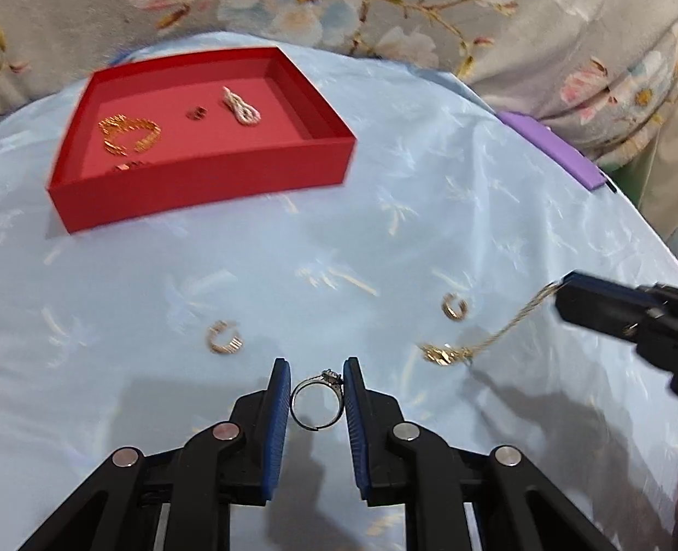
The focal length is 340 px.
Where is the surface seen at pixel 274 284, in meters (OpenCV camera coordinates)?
(-0.039, 0.006, 0.204)

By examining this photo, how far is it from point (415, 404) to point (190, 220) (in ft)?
0.642

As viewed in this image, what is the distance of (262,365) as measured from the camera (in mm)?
167

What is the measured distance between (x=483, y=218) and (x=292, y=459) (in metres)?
0.267

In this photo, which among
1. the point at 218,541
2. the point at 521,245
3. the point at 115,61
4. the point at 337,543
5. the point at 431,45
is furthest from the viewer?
the point at 431,45

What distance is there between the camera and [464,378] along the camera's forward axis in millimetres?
181

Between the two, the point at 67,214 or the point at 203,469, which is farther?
the point at 67,214

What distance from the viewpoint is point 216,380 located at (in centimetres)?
15.5

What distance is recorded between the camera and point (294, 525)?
0.115 metres

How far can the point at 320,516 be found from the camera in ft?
0.395

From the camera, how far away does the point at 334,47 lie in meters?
0.471

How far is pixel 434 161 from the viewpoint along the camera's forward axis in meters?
0.355

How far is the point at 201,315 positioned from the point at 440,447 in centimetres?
15.0

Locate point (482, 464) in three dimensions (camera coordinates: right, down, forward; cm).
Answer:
(3.6, 4.5, 6.7)

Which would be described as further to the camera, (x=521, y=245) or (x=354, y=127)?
(x=354, y=127)

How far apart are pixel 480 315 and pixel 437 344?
45 millimetres

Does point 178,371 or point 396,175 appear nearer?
point 178,371

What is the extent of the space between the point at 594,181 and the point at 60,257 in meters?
0.767

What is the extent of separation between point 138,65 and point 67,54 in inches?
6.74

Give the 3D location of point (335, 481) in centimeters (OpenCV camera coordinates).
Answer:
(0.0, 9.4, 13.3)

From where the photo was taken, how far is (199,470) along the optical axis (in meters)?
0.060

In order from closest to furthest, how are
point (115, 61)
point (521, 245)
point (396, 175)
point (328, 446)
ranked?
point (328, 446) < point (521, 245) < point (396, 175) < point (115, 61)

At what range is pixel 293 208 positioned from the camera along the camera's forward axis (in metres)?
0.257
